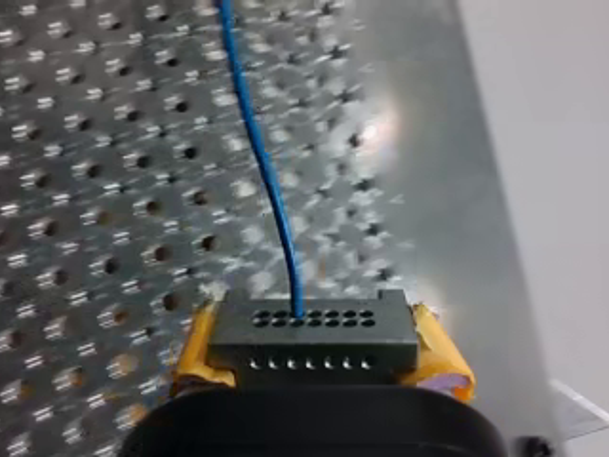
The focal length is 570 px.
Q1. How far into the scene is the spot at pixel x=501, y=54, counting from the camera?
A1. 271 millimeters

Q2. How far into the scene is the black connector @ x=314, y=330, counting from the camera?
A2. 118 millimeters

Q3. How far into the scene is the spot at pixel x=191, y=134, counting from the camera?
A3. 242 millimeters

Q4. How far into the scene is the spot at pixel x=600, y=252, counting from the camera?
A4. 268 millimeters

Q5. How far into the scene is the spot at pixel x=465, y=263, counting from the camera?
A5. 250 millimeters

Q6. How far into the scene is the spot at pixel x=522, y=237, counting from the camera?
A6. 262 millimeters

